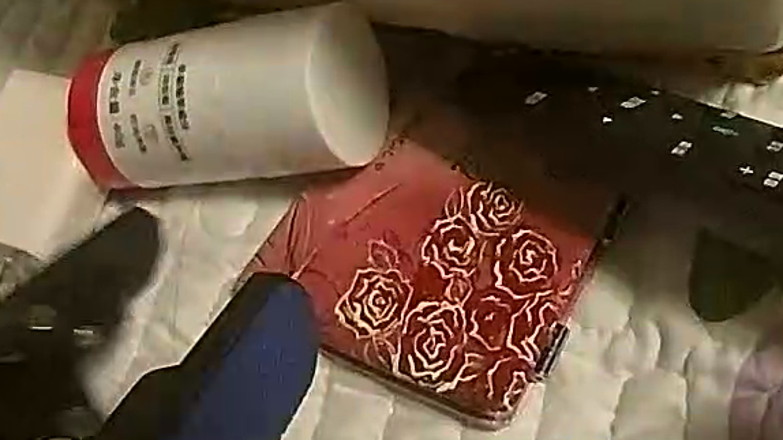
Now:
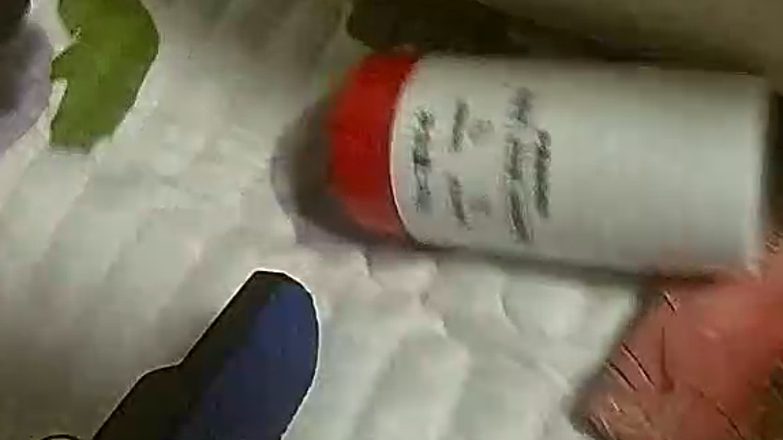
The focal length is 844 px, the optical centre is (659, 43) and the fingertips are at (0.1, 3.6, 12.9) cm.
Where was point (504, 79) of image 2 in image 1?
[165, 42]
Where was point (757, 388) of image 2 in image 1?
[361, 263]
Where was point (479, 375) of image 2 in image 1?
[174, 272]
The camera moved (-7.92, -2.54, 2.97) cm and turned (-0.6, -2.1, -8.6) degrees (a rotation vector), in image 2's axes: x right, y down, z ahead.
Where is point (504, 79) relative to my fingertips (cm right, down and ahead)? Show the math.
In image 1: (165, 42)
Lens distortion: too large to triangulate
Estimated depth ≈ 14.5 cm
Right of the camera = (x - centre x) × depth / focal length = (504 - 659) × 14.5 / 844 = -2.7 cm
Down from the camera = (y - centre y) × depth / focal length = (79 - 43) × 14.5 / 844 = 0.6 cm
Offset = (right, down, depth) - fingertips = (-2.7, 0.6, 14.5) - (0.1, 3.6, 12.9) = (-2.8, -3.0, 1.6) cm
Would the fingertips close on that exact spot? no
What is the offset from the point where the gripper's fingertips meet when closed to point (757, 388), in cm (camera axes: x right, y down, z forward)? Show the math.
In image 1: (361, 263)
Lens distortion: too large to triangulate
Estimated depth ≈ 13.8 cm
Right of the camera ≈ 1.7 cm
Down from the camera ≈ 6.0 cm
Offset = (right, down, depth) - fingertips = (1.7, 6.0, 13.8) - (0.1, 3.6, 12.9) = (1.6, 2.4, 0.9) cm
Would the fingertips close on that exact spot? no
